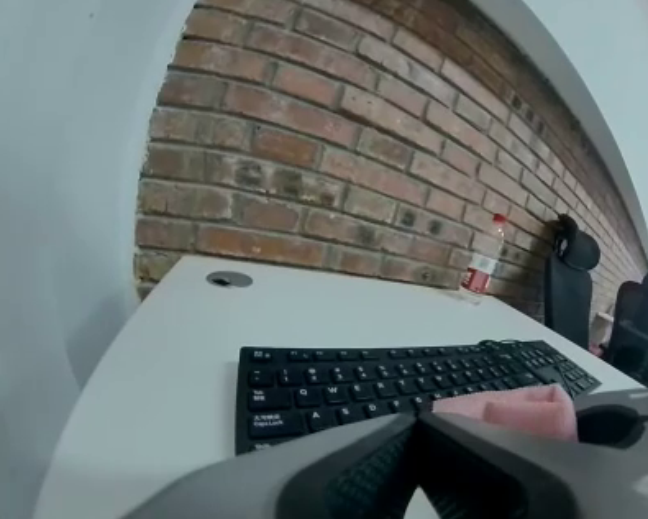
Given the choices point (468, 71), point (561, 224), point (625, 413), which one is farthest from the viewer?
point (561, 224)

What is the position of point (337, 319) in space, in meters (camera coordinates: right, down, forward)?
(0.015, 0.079, 0.327)

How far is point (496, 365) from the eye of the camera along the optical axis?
211 millimetres

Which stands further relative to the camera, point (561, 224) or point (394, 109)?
point (561, 224)

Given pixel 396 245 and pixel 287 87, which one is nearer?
pixel 287 87

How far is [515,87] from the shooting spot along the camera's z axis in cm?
47.9

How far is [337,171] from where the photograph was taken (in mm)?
472

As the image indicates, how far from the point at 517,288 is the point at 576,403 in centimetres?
77.0

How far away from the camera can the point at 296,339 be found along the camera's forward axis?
0.873ft

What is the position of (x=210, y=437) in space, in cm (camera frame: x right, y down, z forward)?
(-7.9, 10.7, 13.8)

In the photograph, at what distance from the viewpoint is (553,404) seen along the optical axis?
0.081 meters

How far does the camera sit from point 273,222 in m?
0.475

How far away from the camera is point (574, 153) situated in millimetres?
582

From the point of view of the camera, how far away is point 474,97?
474mm

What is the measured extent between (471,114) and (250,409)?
0.676 m

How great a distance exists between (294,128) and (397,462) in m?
0.482

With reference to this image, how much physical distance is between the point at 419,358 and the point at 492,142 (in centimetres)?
60.6

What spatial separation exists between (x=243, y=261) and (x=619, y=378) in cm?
77.8

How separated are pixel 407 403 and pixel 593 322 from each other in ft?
6.584

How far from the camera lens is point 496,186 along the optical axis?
1.816 feet

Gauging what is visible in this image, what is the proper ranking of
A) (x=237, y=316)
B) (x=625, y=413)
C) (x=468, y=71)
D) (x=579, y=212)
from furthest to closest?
(x=579, y=212), (x=468, y=71), (x=237, y=316), (x=625, y=413)

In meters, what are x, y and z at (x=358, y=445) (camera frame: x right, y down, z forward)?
(0.008, 0.061, 0.069)

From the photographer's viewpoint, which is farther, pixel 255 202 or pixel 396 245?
pixel 396 245
